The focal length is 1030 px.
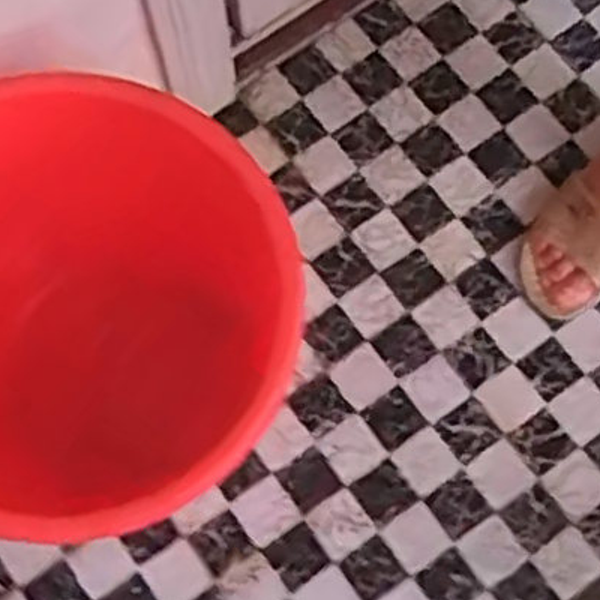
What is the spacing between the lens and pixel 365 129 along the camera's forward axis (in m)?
1.050

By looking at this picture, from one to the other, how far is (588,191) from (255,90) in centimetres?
34.9

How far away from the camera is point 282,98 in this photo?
3.482 ft

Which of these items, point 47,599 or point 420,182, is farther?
point 420,182

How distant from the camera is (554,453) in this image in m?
0.961

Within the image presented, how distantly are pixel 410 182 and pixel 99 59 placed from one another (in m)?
0.343

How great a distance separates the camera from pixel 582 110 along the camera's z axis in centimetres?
104.9

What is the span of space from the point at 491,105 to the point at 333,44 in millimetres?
176

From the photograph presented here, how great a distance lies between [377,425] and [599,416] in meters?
0.209

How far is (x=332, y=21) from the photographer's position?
107.9 cm

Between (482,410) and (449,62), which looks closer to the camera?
(482,410)

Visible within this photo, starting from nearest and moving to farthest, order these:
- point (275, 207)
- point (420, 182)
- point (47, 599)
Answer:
point (275, 207), point (47, 599), point (420, 182)

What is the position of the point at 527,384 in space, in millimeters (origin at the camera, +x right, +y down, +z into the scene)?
(215, 80, 977)

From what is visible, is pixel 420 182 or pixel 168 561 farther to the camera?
pixel 420 182

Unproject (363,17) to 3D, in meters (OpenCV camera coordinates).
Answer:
(0.067, -0.299, 1.082)

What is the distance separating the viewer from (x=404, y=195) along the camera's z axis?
102.8 cm

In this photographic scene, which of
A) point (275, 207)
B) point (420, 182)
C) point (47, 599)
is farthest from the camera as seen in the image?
point (420, 182)

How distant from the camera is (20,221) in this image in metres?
0.878

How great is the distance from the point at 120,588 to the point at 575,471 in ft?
1.410

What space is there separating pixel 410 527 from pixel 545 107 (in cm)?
44.6

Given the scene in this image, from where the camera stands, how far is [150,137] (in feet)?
3.251

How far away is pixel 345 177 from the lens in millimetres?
1034

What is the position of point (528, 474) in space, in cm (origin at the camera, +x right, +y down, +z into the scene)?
(21.1, 16.1, 95.4)
